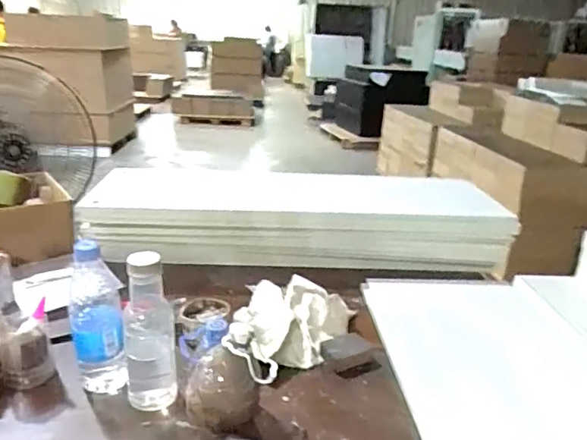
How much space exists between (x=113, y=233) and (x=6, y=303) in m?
0.226

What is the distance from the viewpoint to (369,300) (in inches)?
35.83

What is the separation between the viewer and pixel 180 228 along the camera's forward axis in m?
0.999

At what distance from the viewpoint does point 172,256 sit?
3.466 feet

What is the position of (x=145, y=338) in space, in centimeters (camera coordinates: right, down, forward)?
(-18.8, 15.0, 64.8)

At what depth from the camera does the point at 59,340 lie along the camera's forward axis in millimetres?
789

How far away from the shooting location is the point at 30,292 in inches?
37.22

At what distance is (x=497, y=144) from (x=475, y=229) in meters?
1.381

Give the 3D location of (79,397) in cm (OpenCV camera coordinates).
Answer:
(-29.0, 24.1, 69.3)

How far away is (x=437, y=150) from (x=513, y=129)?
44.5 cm

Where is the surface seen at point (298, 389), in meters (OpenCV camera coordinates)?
(0.007, 0.238, 0.718)

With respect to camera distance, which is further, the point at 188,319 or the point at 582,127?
the point at 582,127

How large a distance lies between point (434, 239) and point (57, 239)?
0.806 meters

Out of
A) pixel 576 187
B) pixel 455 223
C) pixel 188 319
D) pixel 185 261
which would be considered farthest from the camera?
pixel 576 187

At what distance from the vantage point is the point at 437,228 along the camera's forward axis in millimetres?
969

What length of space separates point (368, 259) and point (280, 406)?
1.349 feet

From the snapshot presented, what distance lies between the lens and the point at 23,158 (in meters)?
1.357

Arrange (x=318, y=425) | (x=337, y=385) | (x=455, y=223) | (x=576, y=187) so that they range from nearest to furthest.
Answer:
(x=318, y=425) < (x=337, y=385) < (x=455, y=223) < (x=576, y=187)

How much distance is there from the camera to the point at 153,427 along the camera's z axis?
0.649 m

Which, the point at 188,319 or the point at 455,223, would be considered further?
the point at 455,223

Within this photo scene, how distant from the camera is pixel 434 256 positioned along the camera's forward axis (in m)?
1.012

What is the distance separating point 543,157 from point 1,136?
6.367 feet
